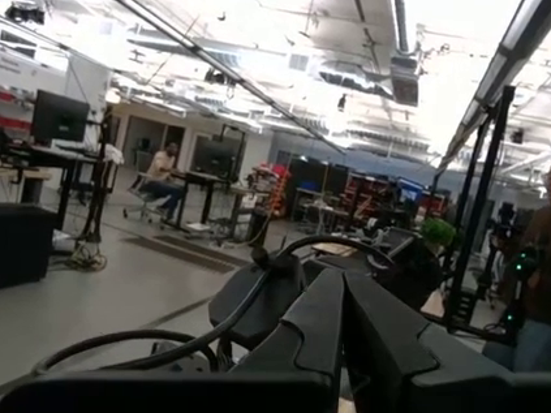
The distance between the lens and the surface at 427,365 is 0.06m.
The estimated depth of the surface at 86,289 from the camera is 3.46m.
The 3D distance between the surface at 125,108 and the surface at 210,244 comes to 2.09m.
